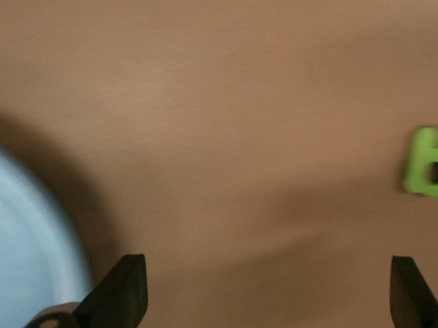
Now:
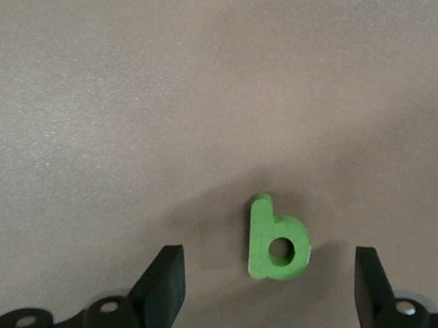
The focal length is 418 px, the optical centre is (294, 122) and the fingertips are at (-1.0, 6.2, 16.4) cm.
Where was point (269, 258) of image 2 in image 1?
[424, 177]
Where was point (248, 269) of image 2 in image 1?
[404, 183]
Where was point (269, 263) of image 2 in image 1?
[425, 181]
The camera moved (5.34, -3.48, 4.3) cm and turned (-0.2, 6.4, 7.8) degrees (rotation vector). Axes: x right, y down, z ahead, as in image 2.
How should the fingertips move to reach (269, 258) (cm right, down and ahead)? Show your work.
Same point in image 1: (424, 177)
Lens distortion: small
With the camera's turn undone = (424, 177) rotated by (0.2, -6.4, -7.8) degrees = (380, 159)
Shift in x = 380 − 269 = 111 px
Pixels from centre = 380 − 294 = 86 px
Depth = (focal length × move right − pixels from centre × move ahead) / shift = (418 × 5.34 − 86 × 4.3) / 111 = (2232.12 − 369.8) / 111 = 1862.32 / 111 = 16.8 cm
Right of the camera = (x − centre x) × depth / focal length = (269 − 294) × 16.8 / 418 = -1.0 cm
Down from the camera = (y − centre y) × depth / focal length = (258 − 122) × 16.8 / 418 = 5.5 cm
Offset = (right, down, depth) − fingertips = (-1.0, 5.5, 16.8) − (-1.0, 6.2, 16.4) = (0.0, -0.7, 0.4) cm
Between the fingers? yes
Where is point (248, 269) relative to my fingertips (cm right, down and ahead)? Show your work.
Same point in image 1: (404, 183)
Lens distortion: small
With the camera's turn undone = (404, 183) rotated by (0.2, -6.4, -7.8) degrees = (362, 168)
Shift in x = 362 − 248 = 114 px
Pixels from centre = 362 − 294 = 68 px
Depth = (focal length × move right − pixels from centre × move ahead) / shift = (418 × 5.34 − 68 × 4.3) / 114 = (2232.12 − 292.4) / 114 = 1939.72 / 114 = 17.0 cm
Right of the camera = (x − centre x) × depth / focal length = (248 − 294) × 17.0 / 418 = -1.9 cm
Down from the camera = (y − centre y) × depth / focal length = (269 − 122) × 17.0 / 418 = 6.0 cm
Offset = (right, down, depth) − fingertips = (-1.9, 6.0, 17.0) − (-1.0, 6.2, 16.4) = (-0.9, -0.2, 0.6) cm
Between the fingers? maybe
